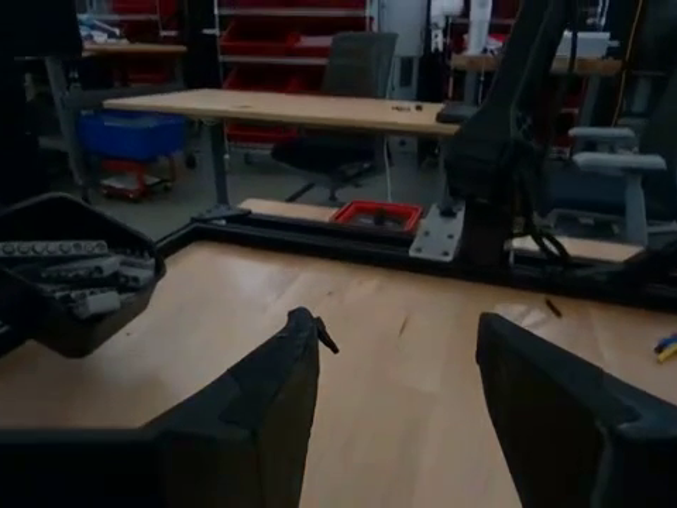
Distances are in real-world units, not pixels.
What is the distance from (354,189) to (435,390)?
258.1 centimetres

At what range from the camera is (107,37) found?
3.72 meters

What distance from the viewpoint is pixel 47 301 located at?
29.4 cm

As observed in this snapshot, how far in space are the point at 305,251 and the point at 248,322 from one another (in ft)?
0.51

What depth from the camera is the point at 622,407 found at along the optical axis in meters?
0.06

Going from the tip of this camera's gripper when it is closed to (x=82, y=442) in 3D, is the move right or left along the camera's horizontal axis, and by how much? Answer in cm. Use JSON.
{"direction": "left", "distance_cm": 3.4}

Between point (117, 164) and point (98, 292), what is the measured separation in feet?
11.13

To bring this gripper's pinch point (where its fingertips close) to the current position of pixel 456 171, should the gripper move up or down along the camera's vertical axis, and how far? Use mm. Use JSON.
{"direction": "up", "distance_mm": 106}

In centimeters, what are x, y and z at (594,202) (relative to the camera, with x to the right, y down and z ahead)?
(84.5, -17.0, 146.8)

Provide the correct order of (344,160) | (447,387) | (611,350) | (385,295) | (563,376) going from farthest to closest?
(344,160)
(385,295)
(611,350)
(447,387)
(563,376)

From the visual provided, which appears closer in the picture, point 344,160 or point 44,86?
point 344,160

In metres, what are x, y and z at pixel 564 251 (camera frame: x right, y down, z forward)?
(0.255, -0.002, 0.503)

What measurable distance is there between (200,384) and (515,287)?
1.099ft

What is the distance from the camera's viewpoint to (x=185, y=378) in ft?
1.17

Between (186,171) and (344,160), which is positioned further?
(186,171)

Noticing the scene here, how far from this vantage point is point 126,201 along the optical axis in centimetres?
329.7

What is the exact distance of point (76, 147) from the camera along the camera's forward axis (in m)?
3.20

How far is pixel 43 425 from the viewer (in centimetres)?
31.2

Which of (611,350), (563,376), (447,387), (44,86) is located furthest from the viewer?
(44,86)

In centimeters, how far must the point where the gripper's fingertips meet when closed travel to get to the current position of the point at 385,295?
36.7

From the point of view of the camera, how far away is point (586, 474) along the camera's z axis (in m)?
0.06

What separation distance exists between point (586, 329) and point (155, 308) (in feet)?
1.35

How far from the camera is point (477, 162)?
0.45m

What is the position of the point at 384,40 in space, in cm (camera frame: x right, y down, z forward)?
(25.0, -116.0, 246.8)

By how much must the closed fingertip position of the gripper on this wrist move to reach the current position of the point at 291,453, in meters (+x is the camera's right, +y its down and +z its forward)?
(-0.022, 0.014, -0.031)

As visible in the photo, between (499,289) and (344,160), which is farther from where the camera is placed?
(344,160)

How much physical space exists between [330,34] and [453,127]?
2199mm
